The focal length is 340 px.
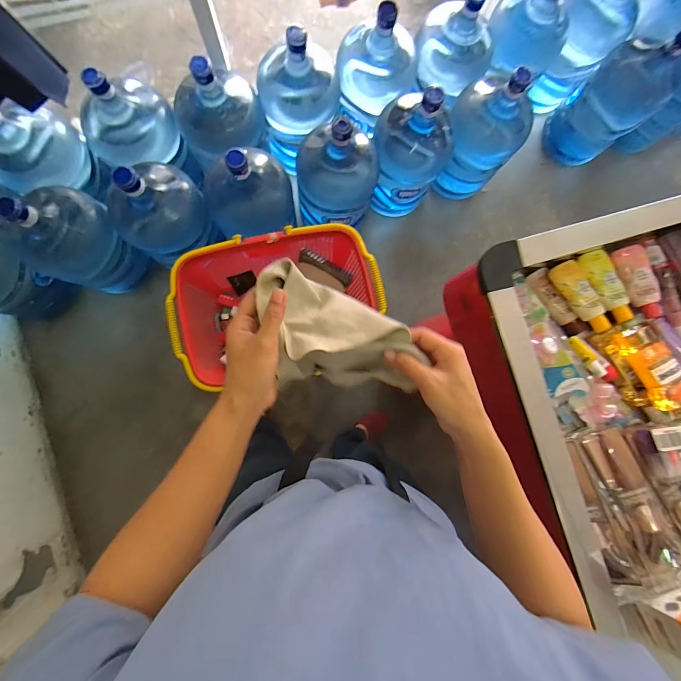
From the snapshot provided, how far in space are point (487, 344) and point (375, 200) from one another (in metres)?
0.967

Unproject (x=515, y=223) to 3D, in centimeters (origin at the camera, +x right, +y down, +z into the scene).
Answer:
(76.8, -51.2, 151.6)

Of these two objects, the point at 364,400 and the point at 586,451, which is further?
the point at 364,400

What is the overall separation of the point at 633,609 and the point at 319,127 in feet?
4.400

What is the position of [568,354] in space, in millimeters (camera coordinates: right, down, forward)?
(373, 22, 564)

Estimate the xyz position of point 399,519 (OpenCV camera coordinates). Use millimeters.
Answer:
(56, 168, 325)

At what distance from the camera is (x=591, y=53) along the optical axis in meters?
1.313

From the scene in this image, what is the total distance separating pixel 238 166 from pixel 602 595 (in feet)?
3.626

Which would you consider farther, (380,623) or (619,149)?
(619,149)

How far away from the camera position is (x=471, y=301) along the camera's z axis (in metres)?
0.546

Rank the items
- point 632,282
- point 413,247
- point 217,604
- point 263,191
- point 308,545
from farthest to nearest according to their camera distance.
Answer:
point 413,247 > point 263,191 > point 632,282 > point 308,545 > point 217,604

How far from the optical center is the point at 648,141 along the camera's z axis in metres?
1.467

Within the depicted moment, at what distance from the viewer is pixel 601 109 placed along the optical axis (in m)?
1.337

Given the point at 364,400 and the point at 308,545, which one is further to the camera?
the point at 364,400

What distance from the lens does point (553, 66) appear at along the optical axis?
4.186 feet

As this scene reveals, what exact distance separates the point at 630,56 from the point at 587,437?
4.618ft

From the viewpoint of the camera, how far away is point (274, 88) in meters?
1.089

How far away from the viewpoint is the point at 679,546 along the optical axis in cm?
50.4

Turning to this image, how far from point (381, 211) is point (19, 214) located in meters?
1.125

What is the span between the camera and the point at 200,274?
0.712 meters

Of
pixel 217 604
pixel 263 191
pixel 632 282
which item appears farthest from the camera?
pixel 263 191

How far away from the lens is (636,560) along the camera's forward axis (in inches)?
19.91

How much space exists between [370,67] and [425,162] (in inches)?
13.58
